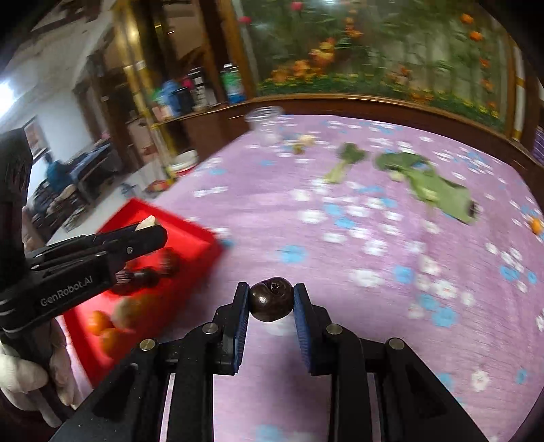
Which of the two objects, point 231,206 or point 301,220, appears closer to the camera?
point 301,220

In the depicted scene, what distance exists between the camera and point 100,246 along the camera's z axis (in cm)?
9.7

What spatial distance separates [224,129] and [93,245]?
58.26 inches

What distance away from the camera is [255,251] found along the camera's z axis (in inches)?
9.70

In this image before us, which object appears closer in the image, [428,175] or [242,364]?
[242,364]

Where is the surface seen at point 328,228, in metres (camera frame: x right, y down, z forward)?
(0.073, -0.007, 0.248)

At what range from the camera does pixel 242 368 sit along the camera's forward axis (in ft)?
0.50

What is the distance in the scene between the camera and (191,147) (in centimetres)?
200.8

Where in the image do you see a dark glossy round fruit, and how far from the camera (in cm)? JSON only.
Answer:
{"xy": [271, 299], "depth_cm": 11.1}

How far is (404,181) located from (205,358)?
356mm

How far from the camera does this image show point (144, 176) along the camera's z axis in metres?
2.64

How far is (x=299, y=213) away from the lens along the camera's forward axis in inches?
10.88

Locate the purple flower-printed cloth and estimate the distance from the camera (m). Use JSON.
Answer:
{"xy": [340, 257], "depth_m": 0.216}

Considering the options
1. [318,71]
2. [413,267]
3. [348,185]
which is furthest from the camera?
[318,71]

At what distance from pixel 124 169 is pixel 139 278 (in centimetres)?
392.1

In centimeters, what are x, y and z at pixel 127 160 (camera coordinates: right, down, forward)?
(-246.4, -128.9, 286.2)

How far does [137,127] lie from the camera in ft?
10.93

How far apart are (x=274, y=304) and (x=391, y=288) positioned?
13.6 centimetres

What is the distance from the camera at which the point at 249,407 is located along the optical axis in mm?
126
